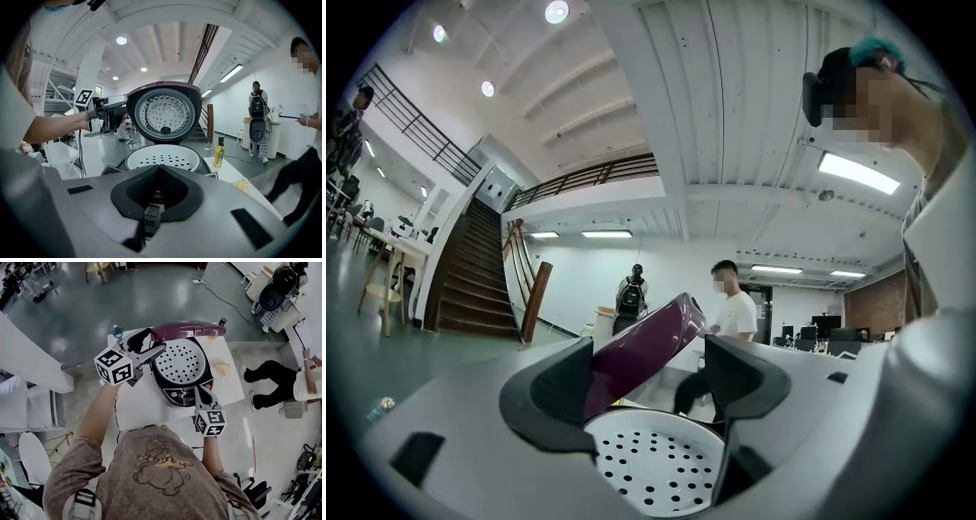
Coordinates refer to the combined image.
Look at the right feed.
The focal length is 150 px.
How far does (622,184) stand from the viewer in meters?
2.303

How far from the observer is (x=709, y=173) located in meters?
1.702

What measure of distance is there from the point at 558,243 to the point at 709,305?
4361mm

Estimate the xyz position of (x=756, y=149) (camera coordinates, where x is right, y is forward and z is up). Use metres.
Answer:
(1.139, 1.232, 1.208)

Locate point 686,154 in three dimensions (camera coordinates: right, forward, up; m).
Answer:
(0.404, 1.528, 1.246)

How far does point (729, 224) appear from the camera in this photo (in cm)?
256.2

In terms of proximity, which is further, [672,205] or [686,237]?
[686,237]

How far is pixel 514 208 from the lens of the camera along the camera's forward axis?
12.910ft

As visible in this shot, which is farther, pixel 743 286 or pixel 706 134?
pixel 743 286

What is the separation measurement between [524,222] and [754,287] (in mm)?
7483

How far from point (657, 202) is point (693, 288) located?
1624 millimetres

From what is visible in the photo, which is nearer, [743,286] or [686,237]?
[686,237]

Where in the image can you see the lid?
[640,346]

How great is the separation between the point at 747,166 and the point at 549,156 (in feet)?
25.394

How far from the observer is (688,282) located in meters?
2.782

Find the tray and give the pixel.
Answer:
(651,462)

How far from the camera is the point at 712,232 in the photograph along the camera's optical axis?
287.5 cm

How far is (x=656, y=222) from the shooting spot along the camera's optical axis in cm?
297.0

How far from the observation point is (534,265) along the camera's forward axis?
13.874 ft
